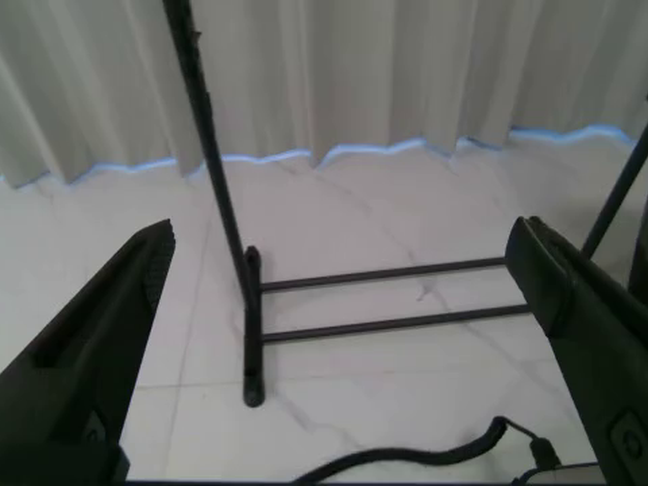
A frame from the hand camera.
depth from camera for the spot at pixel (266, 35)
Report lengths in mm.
Approx. 1195 mm
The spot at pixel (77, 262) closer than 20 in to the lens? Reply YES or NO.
NO
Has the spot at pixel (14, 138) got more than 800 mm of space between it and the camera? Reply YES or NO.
YES
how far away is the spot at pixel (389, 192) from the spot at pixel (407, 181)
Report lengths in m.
Approx. 0.078 m
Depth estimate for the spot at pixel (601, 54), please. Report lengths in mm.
Approx. 1277 mm
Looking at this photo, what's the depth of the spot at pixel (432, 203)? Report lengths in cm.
Approx. 124.3 cm
